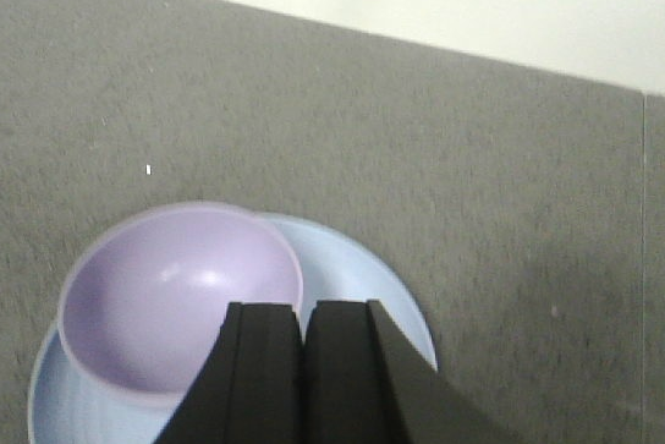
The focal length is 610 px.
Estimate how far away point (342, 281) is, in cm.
39.9
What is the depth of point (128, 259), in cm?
37.7
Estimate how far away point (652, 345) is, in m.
0.39
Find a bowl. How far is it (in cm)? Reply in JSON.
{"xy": [147, 295], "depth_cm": 38.2}
